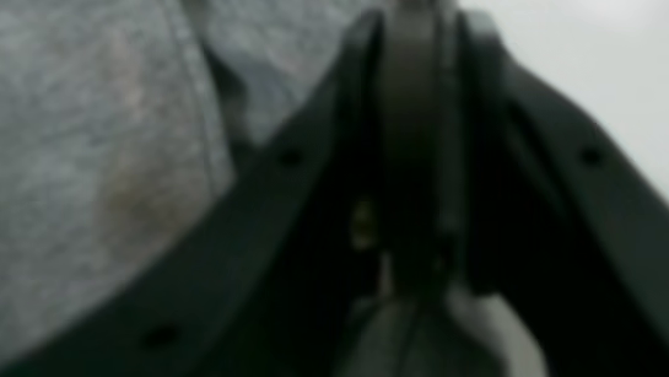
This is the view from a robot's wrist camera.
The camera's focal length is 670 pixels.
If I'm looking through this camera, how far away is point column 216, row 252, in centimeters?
About 7.3 cm from the camera.
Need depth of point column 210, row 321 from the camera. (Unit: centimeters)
Depth: 6.5 cm.
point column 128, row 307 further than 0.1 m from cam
No
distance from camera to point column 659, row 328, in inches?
2.3 in.
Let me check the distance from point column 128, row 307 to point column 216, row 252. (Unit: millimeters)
Approximately 10 mm.
